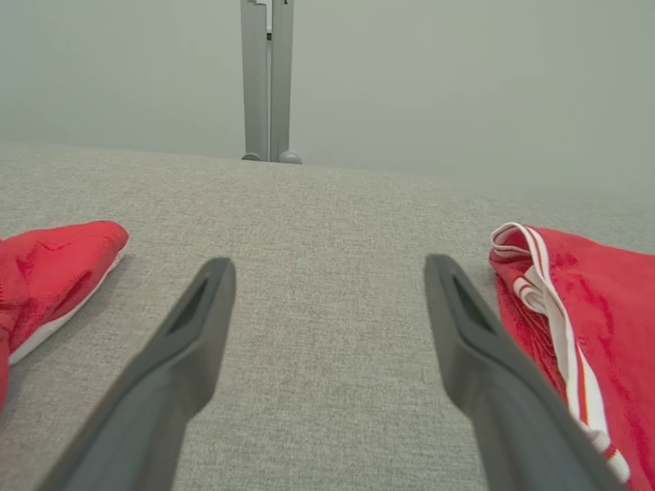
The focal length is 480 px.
(1) From the camera's point of view, is the surface at [206, 319] more than 2.5 inches away? Write 1 for yes and 0 for no.
Solution: 1
(2) What's farther from the viewpoint: the surface at [358, 396] or the surface at [408, 329]?
Solution: the surface at [408, 329]
(3) Measure how far the surface at [535, 480] and the surface at [206, 319] are from each other. No need to be exact.
Solution: approx. 2 inches
(4) How far off is the surface at [400, 194] from whoever took this picture? No need to be exact.
Solution: approx. 17 inches
(5) What's the depth of the surface at [15, 403] in this frame? No need to be exact.
Solution: approx. 8 inches
(6) I'm checking: the surface at [535, 480] further than 1 inch from the camera? Write 1 for yes and 0 for no.
Solution: 1
